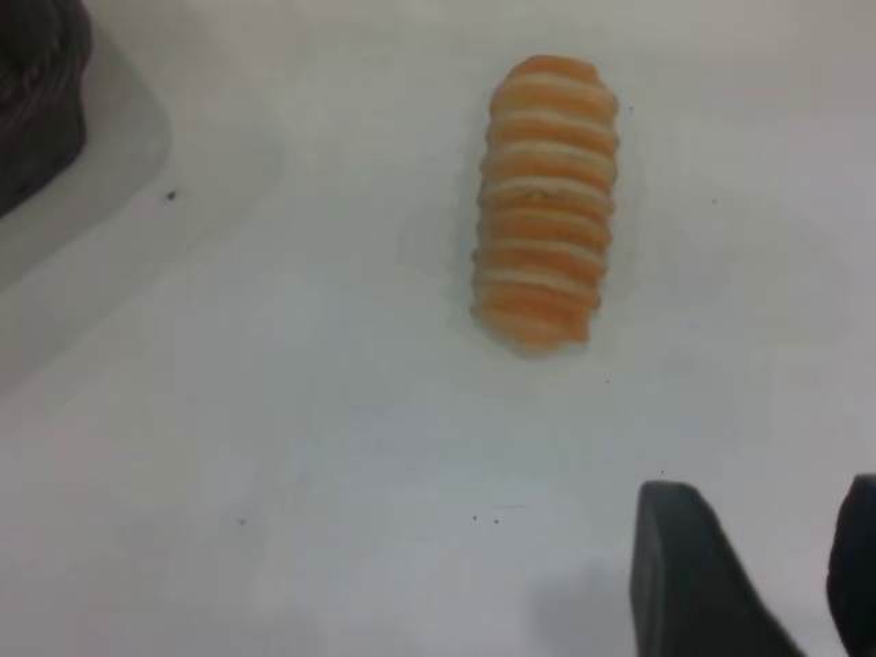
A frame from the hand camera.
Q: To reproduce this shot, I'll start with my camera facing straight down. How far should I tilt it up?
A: 18 degrees.
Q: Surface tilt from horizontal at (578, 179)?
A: 20 degrees.
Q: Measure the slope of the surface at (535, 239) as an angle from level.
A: 4 degrees.
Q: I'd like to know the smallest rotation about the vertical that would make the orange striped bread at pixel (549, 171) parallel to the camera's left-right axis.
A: 85 degrees.
